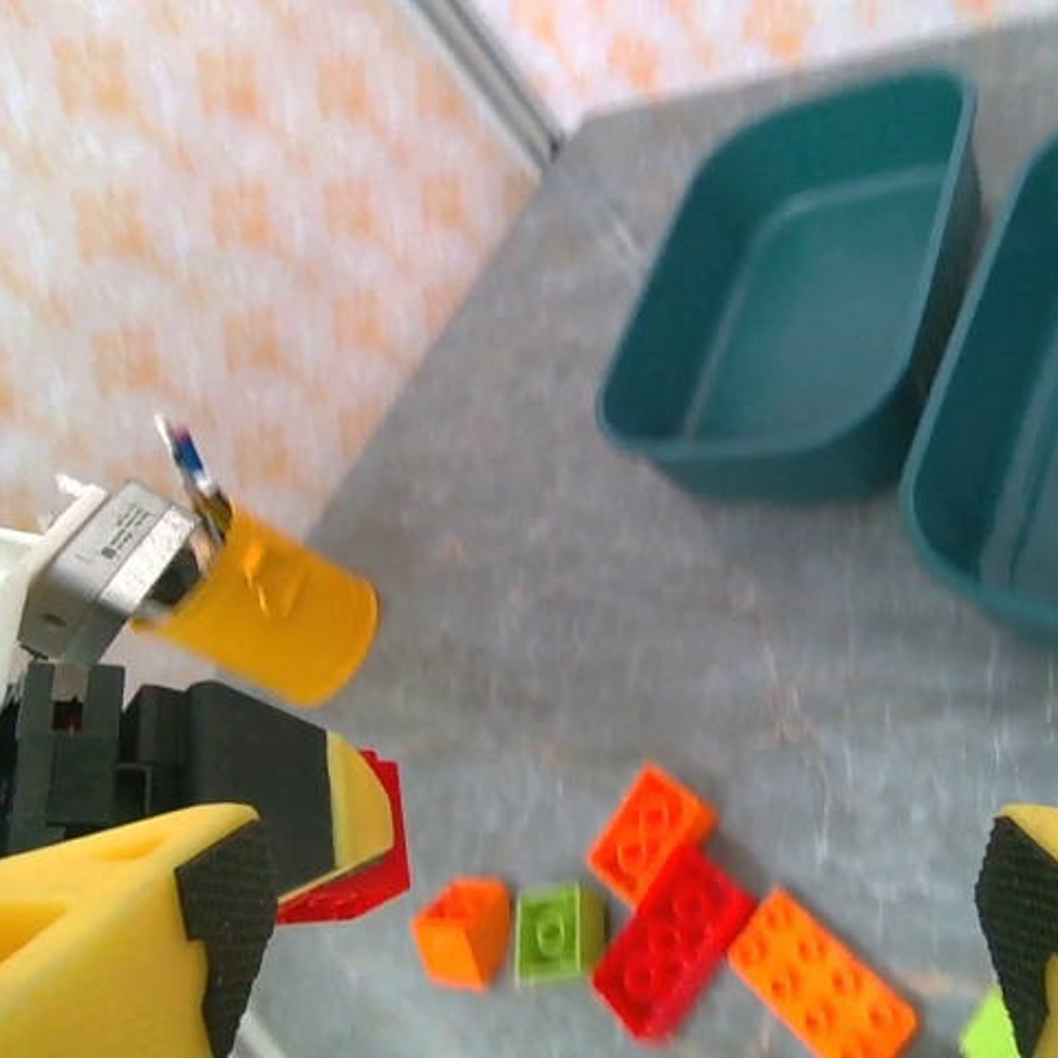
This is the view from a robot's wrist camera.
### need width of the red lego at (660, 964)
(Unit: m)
0.036

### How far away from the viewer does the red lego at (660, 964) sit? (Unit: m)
0.320

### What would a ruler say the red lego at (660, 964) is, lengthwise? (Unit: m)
0.065

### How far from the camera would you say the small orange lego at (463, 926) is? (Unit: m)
0.362

